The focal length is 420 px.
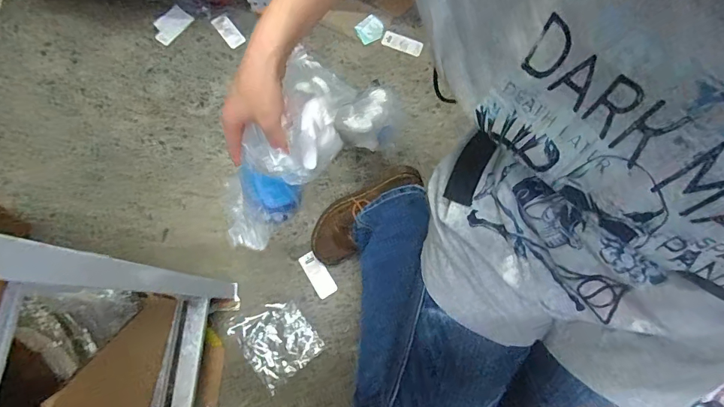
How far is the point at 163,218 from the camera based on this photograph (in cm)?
84.4

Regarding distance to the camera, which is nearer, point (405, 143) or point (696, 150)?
point (696, 150)

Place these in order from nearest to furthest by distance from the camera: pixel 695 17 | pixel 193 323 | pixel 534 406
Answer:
1. pixel 695 17
2. pixel 534 406
3. pixel 193 323

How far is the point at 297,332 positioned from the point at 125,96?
62.6 centimetres

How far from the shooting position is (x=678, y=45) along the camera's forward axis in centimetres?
21.6

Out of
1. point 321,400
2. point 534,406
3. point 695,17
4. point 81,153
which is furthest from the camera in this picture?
point 81,153

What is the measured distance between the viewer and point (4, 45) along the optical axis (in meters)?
0.928

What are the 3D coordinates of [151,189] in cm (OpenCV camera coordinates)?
(-43.3, -2.9, 86.1)

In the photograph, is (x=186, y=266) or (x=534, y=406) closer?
(x=534, y=406)

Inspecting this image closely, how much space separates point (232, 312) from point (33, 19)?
823 millimetres

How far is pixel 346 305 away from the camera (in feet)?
2.669

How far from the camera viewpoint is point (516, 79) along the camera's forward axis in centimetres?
32.6

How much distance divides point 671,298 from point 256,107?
419 millimetres

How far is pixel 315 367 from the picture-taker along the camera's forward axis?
2.550 ft

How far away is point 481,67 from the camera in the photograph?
0.342 meters

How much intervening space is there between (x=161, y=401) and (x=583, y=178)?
671 mm

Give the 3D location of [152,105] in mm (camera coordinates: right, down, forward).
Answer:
(-453, -212, 907)

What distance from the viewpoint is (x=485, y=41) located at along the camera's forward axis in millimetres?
327

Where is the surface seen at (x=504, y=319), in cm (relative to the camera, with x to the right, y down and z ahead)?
(15.0, 12.3, 44.3)

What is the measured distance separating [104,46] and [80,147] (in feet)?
0.811

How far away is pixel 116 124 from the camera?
2.918 ft

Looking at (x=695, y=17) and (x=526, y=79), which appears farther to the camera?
(x=526, y=79)

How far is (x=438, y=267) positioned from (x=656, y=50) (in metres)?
0.307
